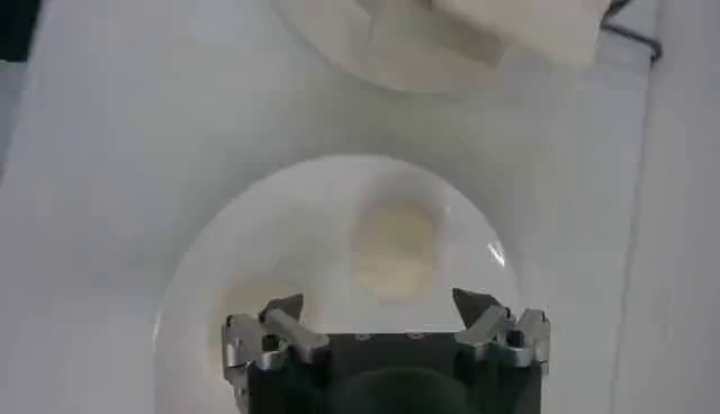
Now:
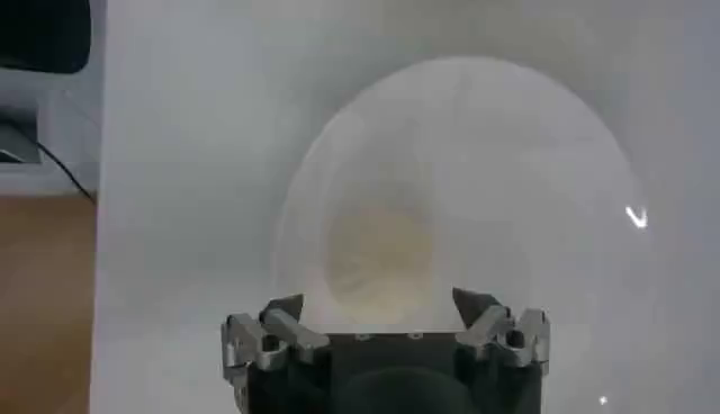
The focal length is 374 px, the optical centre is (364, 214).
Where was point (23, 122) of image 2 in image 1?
out of view
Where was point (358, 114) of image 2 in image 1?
[266, 193]
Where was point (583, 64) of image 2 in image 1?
[484, 171]
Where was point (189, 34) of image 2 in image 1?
[116, 98]
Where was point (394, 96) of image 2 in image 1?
[302, 181]
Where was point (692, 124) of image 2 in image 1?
[572, 235]
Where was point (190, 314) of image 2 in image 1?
[66, 361]
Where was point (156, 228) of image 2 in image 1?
[47, 276]
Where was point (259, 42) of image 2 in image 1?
[183, 114]
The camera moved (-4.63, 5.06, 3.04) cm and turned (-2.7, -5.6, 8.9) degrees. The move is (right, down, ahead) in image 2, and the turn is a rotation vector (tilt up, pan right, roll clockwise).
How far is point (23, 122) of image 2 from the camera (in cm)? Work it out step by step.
Match in image 1: out of view, so can't triangulate
Depth ≈ 69.0 cm
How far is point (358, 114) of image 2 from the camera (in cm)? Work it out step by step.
Match in image 1: (266, 193)
Lens distortion: small
With the camera's turn undone = (266, 193) rotated by (2.7, 5.6, -8.9) degrees = (300, 188)
Shift in y = 188 - 114 = 74 px
Pixels from centre = 188 - 214 = -26 px
Depth = (focal length × move down - pixels from centre × move ahead) / shift = (374 × 5.06 - (-26) × 3.04) / 74 = (1892.44 - (-79.04)) / 74 = 1971.48 / 74 = 26.6 cm
